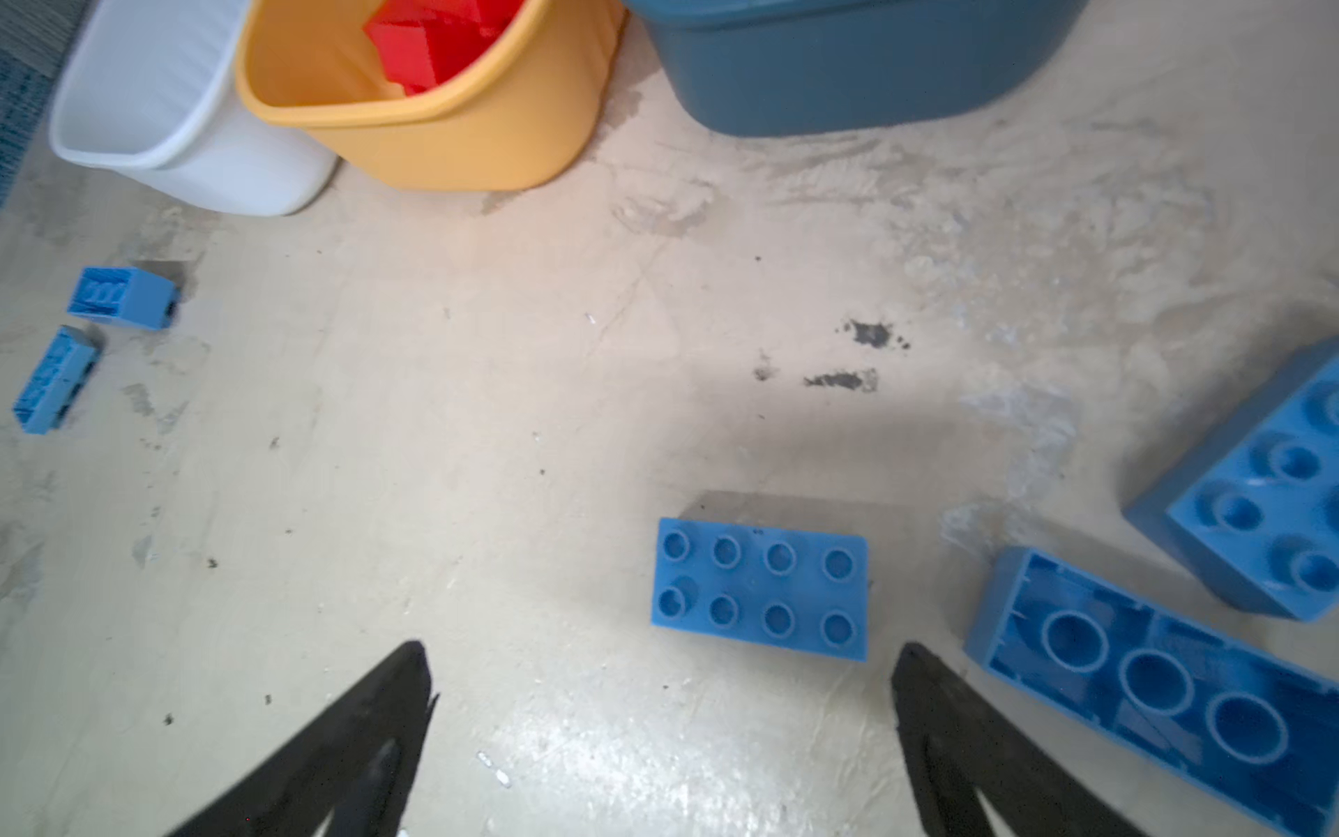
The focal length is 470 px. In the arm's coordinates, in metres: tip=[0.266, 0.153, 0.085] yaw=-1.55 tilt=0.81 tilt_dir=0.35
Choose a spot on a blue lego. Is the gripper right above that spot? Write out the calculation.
Blue lego: pixel (755, 585)
Spot straight below the gripper: (712, 642)
Error right in the picture ≈ 0.013 m
Error up in the picture ≈ 0.016 m
Picture right, in the arm's axes = (cos(yaw), sin(yaw)) = (cos(-1.55), sin(-1.55)) = (0.021, -1.000)
Picture up, in the arm's axes = (-sin(yaw), cos(yaw)) = (1.000, 0.021)
Move = error right * picture right + error up * picture up = 0.013 * (0.021, -1.000) + 0.016 * (1.000, 0.021) = (0.016, -0.013) m
Target = tip + move = (0.266, 0.153) + (0.016, -0.013) = (0.282, 0.140) m
Length of the move = sqrt(0.016^2 + (-0.013)^2) = 0.021 m
Lined up (within 0.02 m)? 0.021 >= 0.02, so no
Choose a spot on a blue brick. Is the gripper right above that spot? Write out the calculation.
Blue brick: pixel (118, 294)
Spot straight below the gripper: (712, 642)
Error right in the picture ≈ -0.366 m
Error up in the picture ≈ 0.174 m
Picture right, in the arm's axes = (cos(yaw), sin(yaw)) = (cos(-1.55), sin(-1.55)) = (0.021, -1.000)
Picture up, in the arm's axes = (-sin(yaw), cos(yaw)) = (1.000, 0.021)
Move = error right * picture right + error up * picture up = -0.366 * (0.021, -1.000) + 0.174 * (1.000, 0.021) = (0.166, 0.370) m
Target = tip + move = (0.266, 0.153) + (0.166, 0.370) = (0.432, 0.523) m
Length of the move = sqrt(0.166^2 + 0.370^2) = 0.406 m
Lined up (within 0.02 m)? 0.406 >= 0.02, so no
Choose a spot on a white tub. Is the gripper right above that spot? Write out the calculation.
White tub: pixel (150, 117)
Spot straight below the gripper: (712, 642)
Error right in the picture ≈ -0.349 m
Error up in the picture ≈ 0.280 m
Picture right, in the arm's axes = (cos(yaw), sin(yaw)) = (cos(-1.55), sin(-1.55)) = (0.021, -1.000)
Picture up, in the arm's axes = (-sin(yaw), cos(yaw)) = (1.000, 0.021)
Move = error right * picture right + error up * picture up = -0.349 * (0.021, -1.000) + 0.280 * (1.000, 0.021) = (0.273, 0.355) m
Target = tip + move = (0.266, 0.153) + (0.273, 0.355) = (0.539, 0.508) m
Length of the move = sqrt(0.273^2 + 0.355^2) = 0.448 m
Lined up (within 0.02 m)? 0.448 >= 0.02, so no
